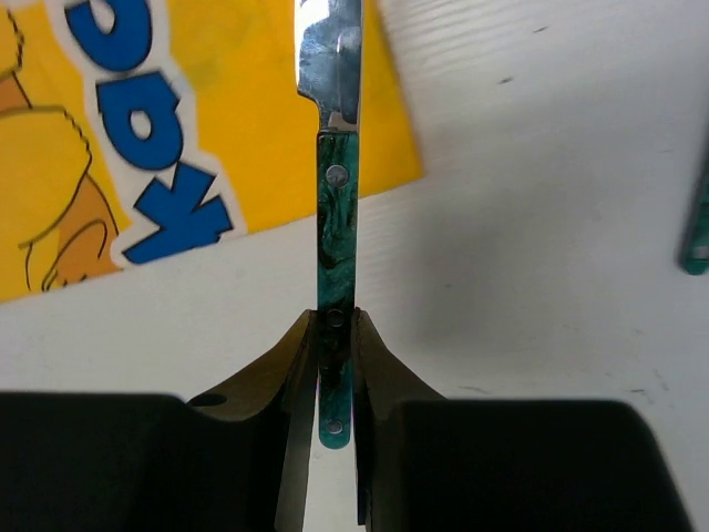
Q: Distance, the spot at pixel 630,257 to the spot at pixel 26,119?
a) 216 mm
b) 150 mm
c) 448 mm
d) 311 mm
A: d) 311 mm
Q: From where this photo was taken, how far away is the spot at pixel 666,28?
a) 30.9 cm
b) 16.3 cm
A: b) 16.3 cm
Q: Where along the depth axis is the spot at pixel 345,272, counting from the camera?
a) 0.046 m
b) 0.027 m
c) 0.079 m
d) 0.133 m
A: d) 0.133 m
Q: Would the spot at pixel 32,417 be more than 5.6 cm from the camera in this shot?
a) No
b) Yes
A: a) No
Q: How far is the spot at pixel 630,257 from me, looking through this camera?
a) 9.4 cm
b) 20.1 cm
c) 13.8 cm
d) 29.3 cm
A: b) 20.1 cm
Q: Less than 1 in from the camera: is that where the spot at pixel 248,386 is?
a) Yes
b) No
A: b) No
